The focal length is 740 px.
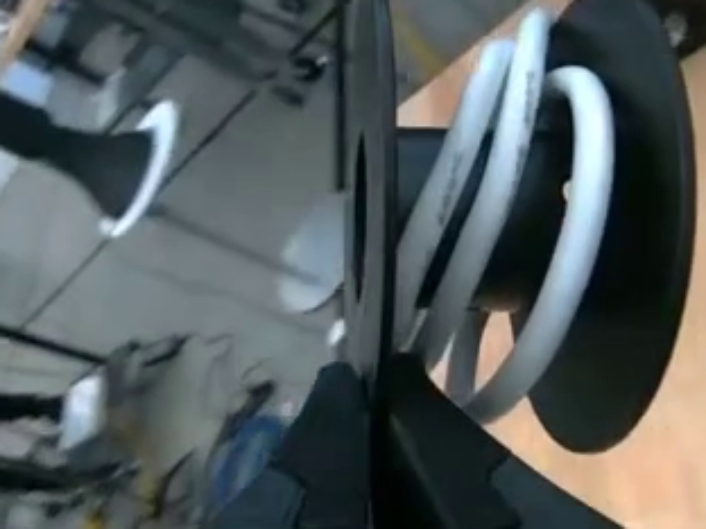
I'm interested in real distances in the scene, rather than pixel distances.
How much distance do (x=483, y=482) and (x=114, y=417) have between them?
2940 mm

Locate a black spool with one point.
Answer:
[616,220]

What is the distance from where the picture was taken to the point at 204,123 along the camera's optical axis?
3473mm

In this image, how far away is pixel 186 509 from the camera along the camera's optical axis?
2354mm

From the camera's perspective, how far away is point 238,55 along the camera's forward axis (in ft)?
8.737

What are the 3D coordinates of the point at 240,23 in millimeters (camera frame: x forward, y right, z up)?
(2641, -411, 874)

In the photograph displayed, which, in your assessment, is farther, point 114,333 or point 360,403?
point 114,333

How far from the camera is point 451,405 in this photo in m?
0.087

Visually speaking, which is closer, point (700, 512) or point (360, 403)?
point (360, 403)

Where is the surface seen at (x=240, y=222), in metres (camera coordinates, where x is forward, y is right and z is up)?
(2.817, -0.438, 0.161)

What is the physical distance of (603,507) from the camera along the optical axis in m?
0.500

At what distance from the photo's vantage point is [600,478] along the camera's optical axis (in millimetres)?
509

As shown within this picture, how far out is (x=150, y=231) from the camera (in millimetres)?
3545

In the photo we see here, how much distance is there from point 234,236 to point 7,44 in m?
1.084

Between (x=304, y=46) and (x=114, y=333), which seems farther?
(x=114, y=333)

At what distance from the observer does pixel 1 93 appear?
5.607 ft

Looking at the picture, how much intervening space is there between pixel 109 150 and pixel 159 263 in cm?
149.3

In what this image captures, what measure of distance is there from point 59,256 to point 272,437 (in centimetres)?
274.2
